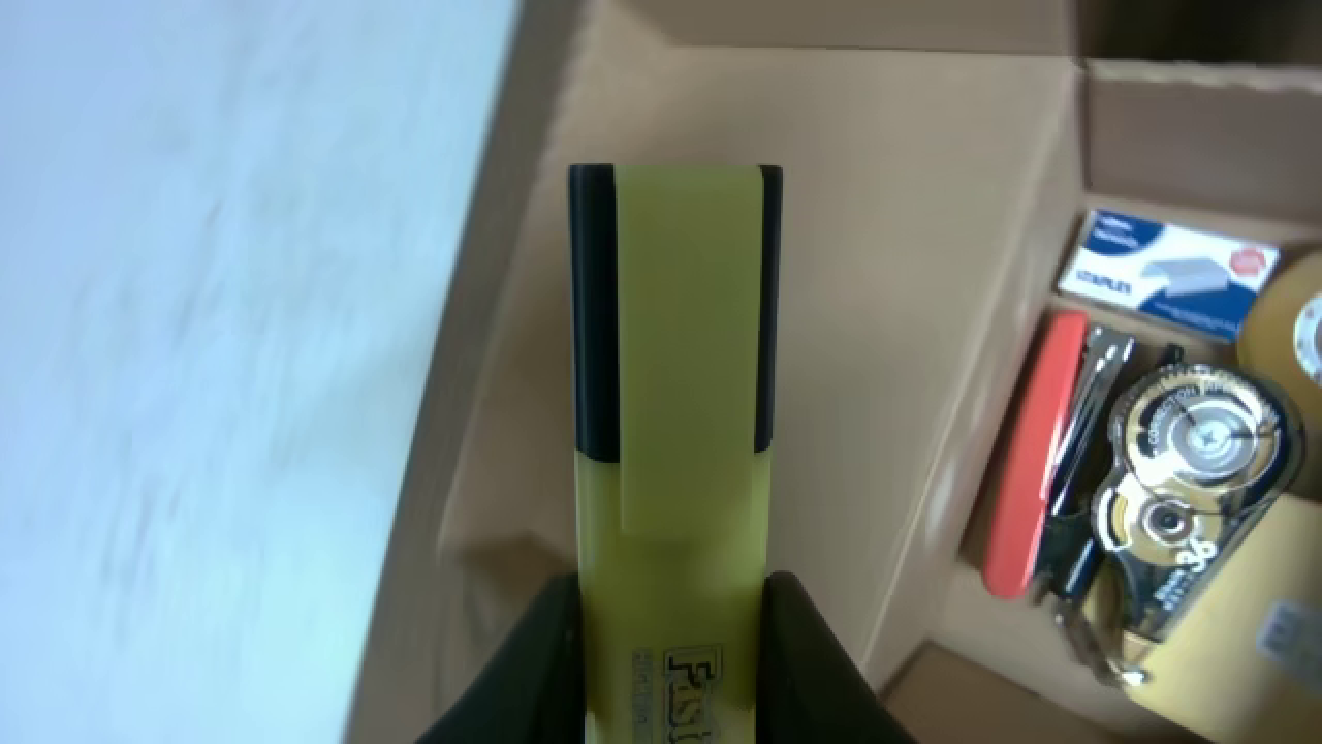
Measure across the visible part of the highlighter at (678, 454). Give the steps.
True size ≈ 2.3 cm
Endpoints: (575, 454), (769, 454)
Apparent size = 769 - 575 = 194 px
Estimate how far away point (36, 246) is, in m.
0.286
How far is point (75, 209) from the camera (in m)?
0.292
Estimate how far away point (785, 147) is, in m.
0.211
